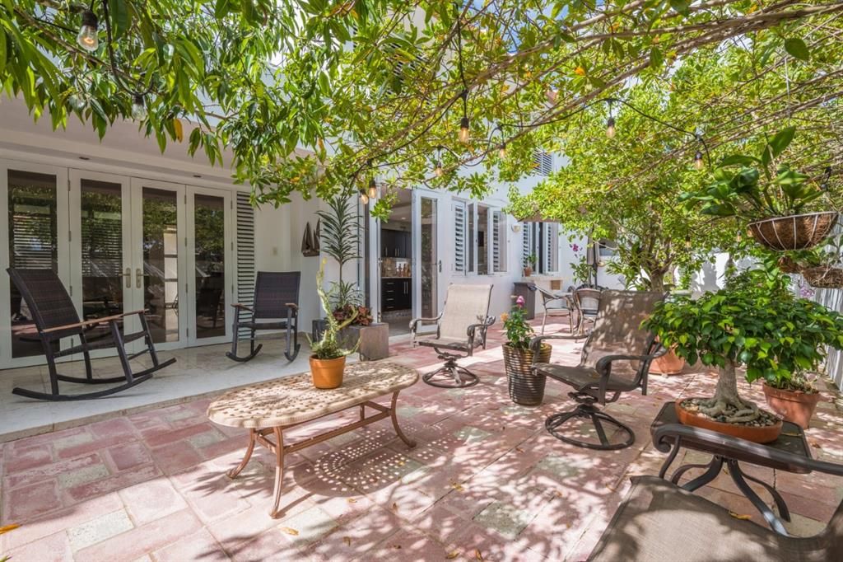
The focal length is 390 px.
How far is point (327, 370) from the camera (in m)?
2.326
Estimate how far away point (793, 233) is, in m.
1.549
